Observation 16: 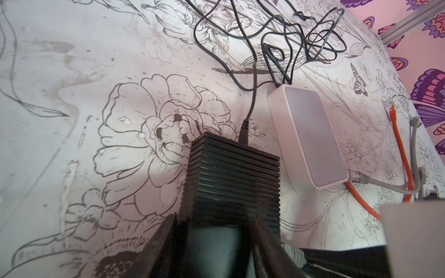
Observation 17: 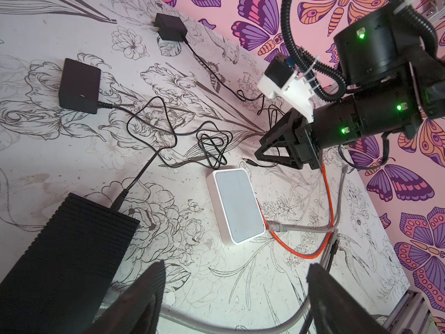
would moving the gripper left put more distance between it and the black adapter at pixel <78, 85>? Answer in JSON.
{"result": false}
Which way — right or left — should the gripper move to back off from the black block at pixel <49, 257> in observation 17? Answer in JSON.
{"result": "right"}
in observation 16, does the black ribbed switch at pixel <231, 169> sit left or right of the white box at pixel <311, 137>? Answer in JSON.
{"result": "left"}
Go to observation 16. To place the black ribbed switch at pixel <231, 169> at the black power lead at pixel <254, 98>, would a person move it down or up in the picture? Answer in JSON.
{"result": "up"}
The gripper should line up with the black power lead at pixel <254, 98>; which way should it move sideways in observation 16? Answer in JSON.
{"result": "right"}
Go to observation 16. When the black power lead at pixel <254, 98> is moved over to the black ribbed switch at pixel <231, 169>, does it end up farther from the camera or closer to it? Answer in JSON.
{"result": "closer"}
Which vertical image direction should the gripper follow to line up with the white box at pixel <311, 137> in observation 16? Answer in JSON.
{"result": "up"}
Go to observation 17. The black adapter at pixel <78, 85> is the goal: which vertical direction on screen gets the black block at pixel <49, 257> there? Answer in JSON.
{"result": "up"}
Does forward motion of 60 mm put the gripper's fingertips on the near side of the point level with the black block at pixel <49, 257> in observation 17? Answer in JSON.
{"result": false}
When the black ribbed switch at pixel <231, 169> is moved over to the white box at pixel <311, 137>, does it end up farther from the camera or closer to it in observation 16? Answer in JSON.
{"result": "farther"}
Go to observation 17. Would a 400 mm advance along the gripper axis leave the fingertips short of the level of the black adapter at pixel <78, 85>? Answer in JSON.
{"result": false}
